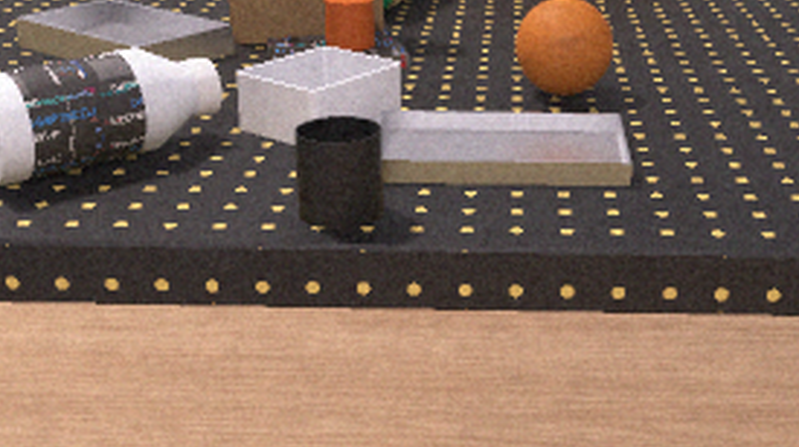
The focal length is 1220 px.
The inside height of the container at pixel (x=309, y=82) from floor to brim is 30 mm.
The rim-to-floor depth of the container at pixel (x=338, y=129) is 37 mm.
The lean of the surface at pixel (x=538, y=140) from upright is 87°.
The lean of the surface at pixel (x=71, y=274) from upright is 0°.
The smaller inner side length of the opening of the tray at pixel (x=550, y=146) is 73 mm.
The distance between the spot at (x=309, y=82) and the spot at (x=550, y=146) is 153 mm.
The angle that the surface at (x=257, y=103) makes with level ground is 90°.
